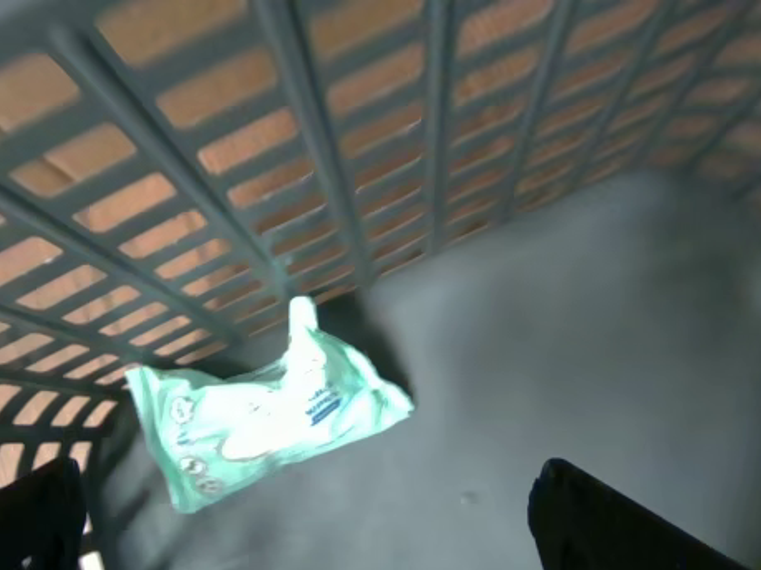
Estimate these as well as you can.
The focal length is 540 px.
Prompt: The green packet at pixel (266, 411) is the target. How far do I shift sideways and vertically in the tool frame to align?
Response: left 1.8cm and down 8.1cm

